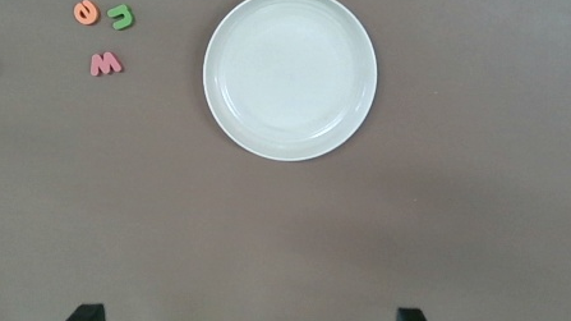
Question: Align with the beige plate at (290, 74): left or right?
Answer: Easy: right.

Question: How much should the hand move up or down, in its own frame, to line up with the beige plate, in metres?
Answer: Jog 0.086 meters up.

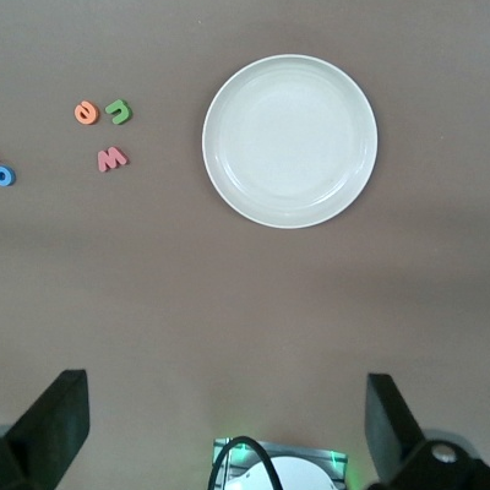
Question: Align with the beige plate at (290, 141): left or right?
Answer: Easy: right.

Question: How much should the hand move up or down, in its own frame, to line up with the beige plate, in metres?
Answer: Jog 0.095 meters up.

